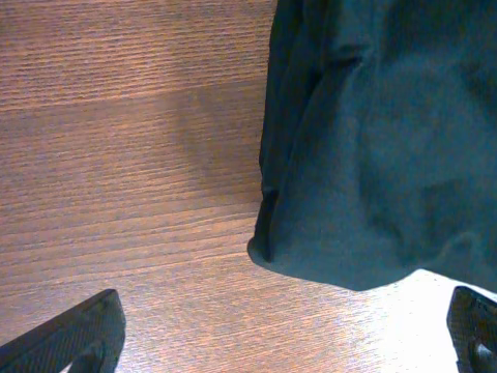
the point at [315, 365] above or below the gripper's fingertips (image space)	below
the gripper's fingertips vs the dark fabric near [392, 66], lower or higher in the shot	lower
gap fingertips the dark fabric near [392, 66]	6 in
